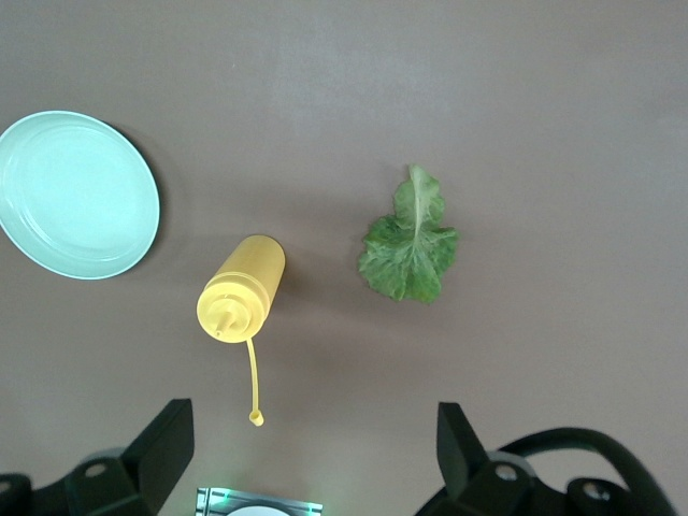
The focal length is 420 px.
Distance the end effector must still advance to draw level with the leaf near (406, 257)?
35.3 cm

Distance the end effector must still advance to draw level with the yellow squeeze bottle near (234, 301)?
20.3 cm

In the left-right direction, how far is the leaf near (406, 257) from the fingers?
8.8 cm to the right

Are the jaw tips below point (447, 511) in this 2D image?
no

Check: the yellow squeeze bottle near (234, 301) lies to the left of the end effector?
yes

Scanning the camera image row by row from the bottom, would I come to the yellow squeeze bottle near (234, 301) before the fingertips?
no

